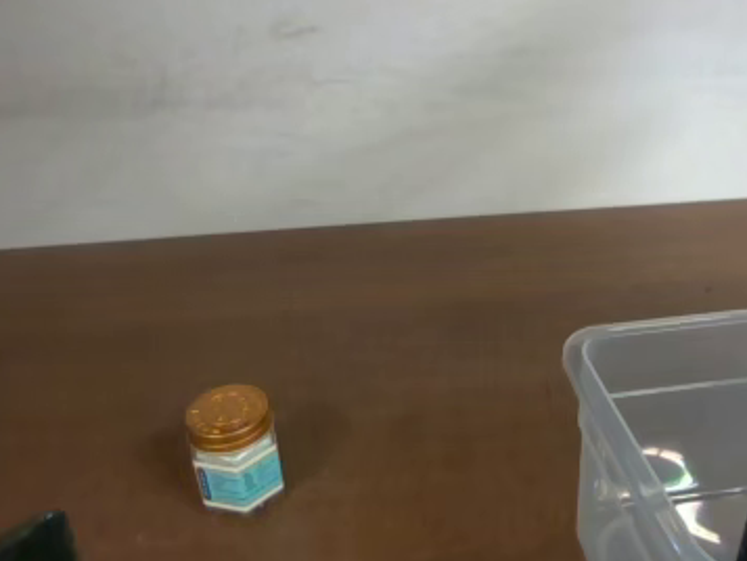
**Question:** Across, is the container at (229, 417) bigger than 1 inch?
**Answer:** yes

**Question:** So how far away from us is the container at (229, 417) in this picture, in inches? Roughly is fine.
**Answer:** The container at (229, 417) is at a depth of 12 inches.

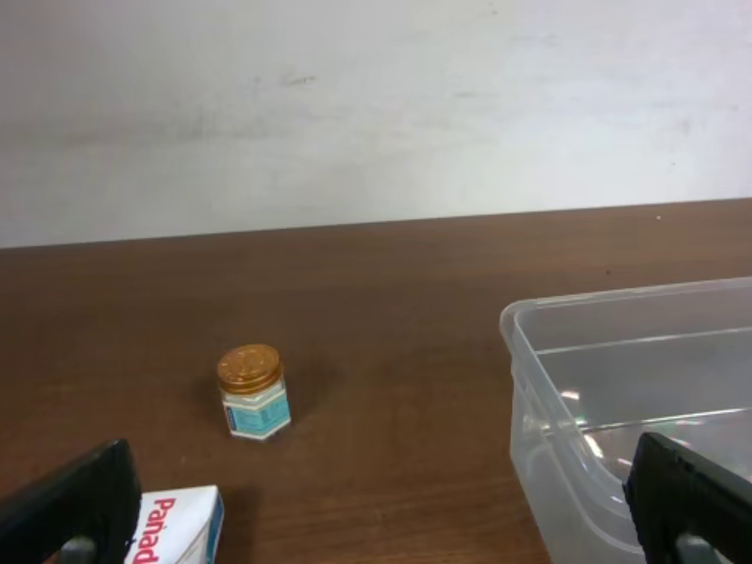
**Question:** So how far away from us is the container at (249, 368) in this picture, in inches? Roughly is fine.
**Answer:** The container at (249, 368) is at a depth of 12 inches.

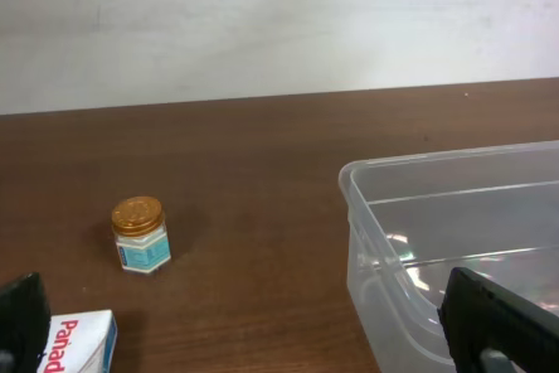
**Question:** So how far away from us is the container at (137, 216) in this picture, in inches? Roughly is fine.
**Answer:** The container at (137, 216) is at a depth of 12 inches.

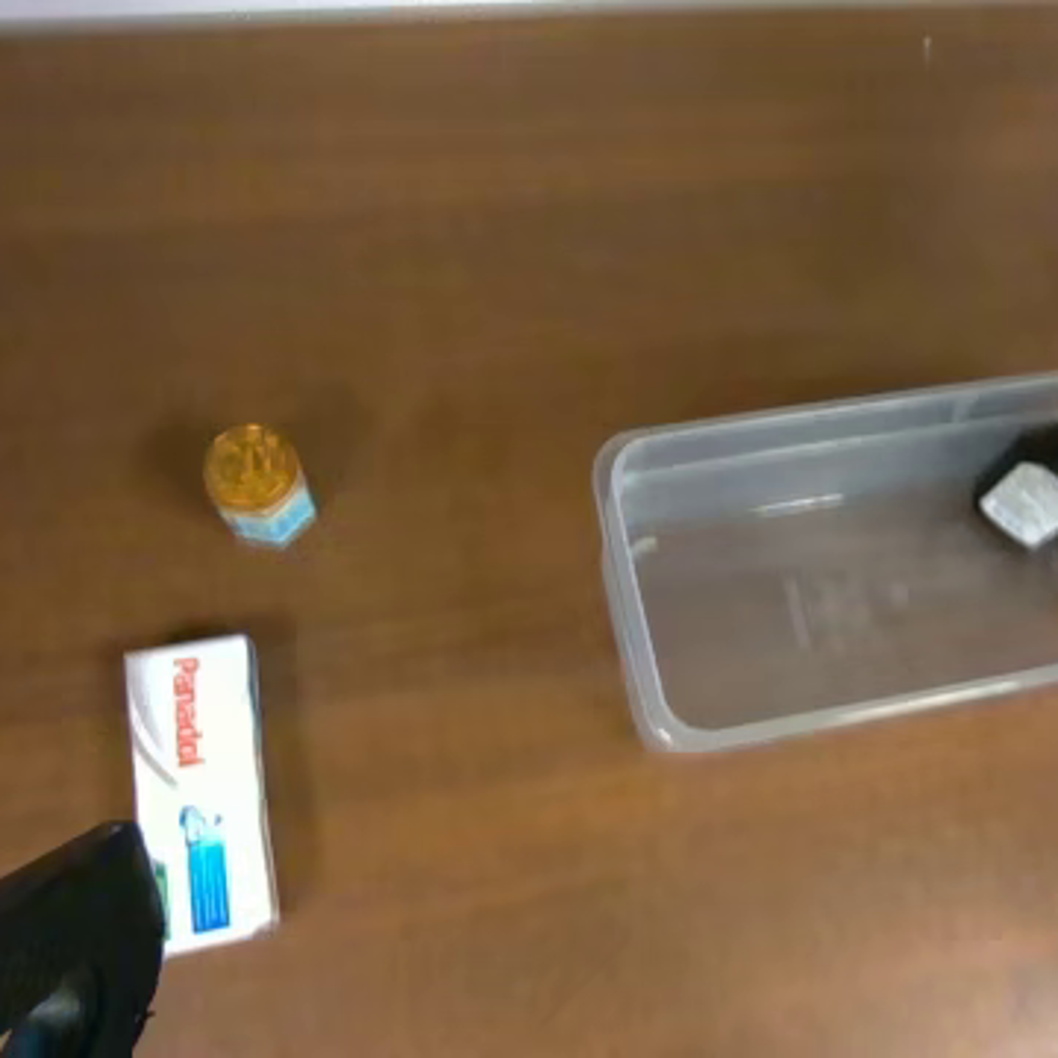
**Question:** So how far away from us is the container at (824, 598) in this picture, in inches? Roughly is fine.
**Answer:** The container at (824, 598) is at a depth of 19 inches.

